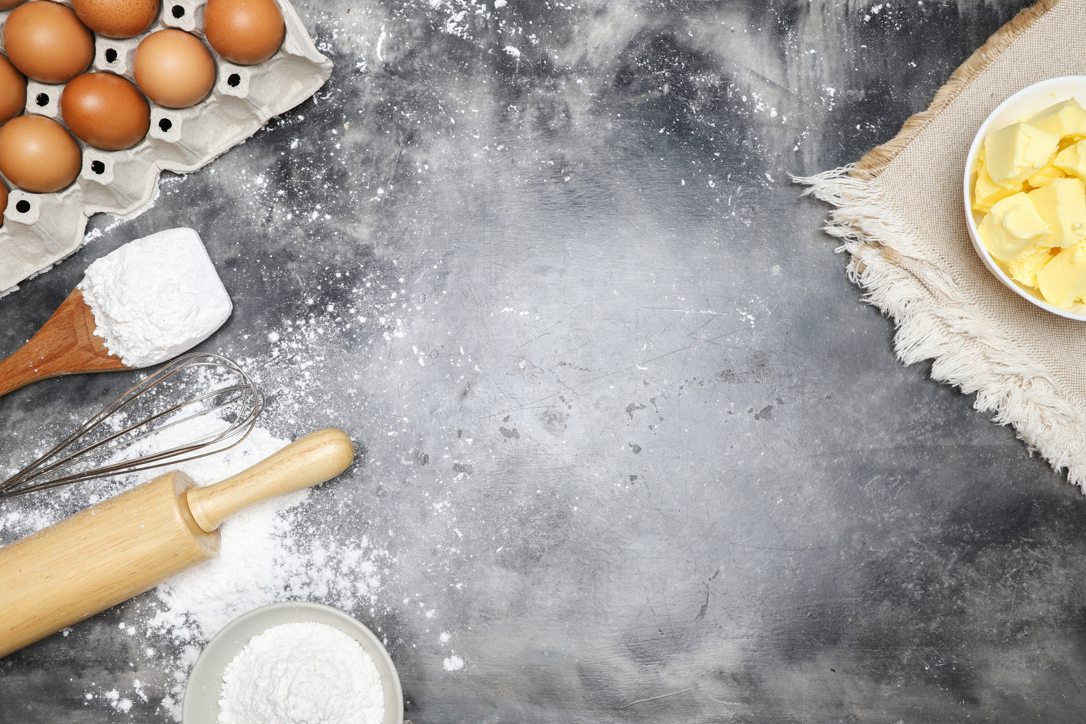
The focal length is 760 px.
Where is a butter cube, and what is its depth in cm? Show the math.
Pixel: (1018, 152)
Edges: (987, 167), (1056, 134)
Span in the image = √((1056 - 987)² + (167 - 134)²) = 76 px
Actual span ≈ 4.2 cm
Depth = focal length · actual span / span in the image = 760 · 4.2 / 76 = 42.0 cm
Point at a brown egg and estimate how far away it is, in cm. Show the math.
Pixel: (105, 111)
Edges: (63, 92), (146, 129)
Span in the image = √((146 - 63)² + (129 - 92)²) = 91 px
Actual span ≈ 5.3 cm
Depth = focal length · actual span / span in the image = 760 · 5.3 / 91 = 44.3 cm
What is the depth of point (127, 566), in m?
0.420
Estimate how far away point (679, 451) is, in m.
0.478
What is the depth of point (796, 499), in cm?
47.7
